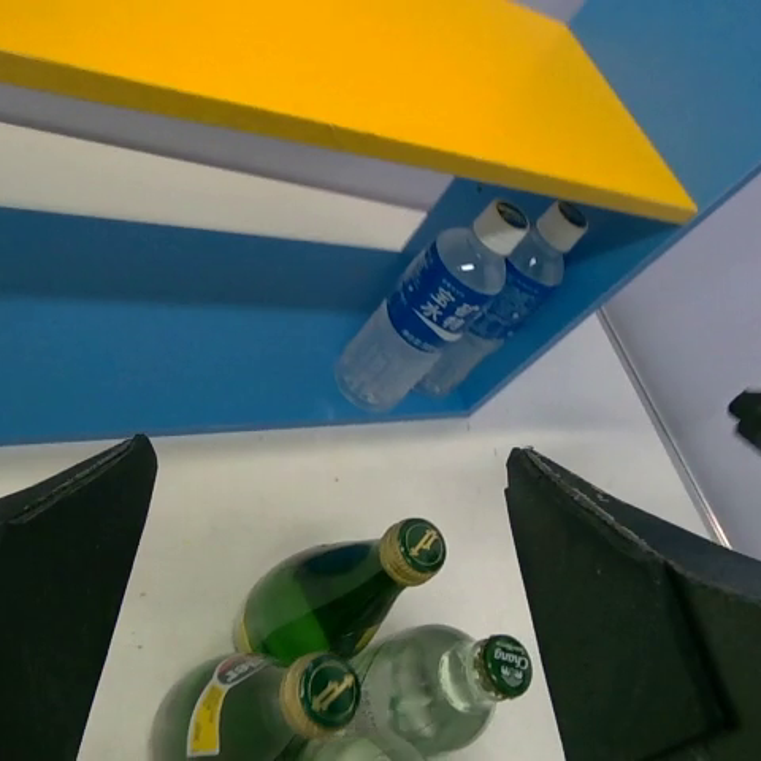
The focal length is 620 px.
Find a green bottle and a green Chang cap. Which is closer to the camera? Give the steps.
Green bottle: at (325, 598), depth ≈ 31.0 cm
Green Chang cap: at (504, 661), depth ≈ 28.1 cm
Comparison: 28.1 < 31.0
Closer to the camera: green Chang cap
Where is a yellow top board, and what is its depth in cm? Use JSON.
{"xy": [466, 87], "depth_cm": 32.9}
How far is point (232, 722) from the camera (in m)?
0.259
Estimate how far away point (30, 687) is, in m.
0.095
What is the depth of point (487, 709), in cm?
30.1
